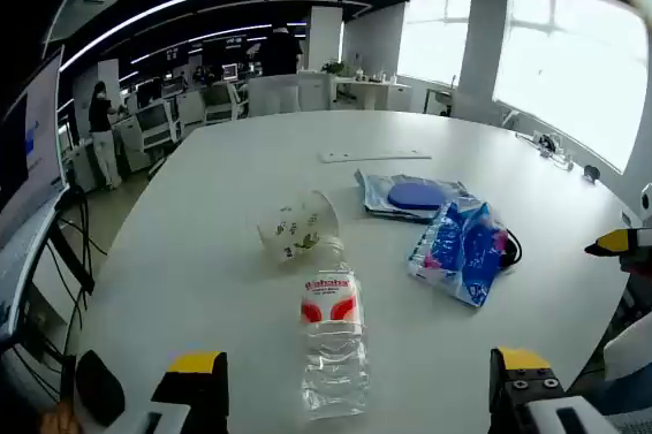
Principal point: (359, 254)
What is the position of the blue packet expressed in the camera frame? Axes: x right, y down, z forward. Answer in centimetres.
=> (11.8, 0.2, 26.7)
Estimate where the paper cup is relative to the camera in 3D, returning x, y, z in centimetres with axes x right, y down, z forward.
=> (-7.3, -1.7, 25.4)
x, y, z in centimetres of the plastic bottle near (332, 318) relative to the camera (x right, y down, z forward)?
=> (-2.0, 5.2, 17.4)
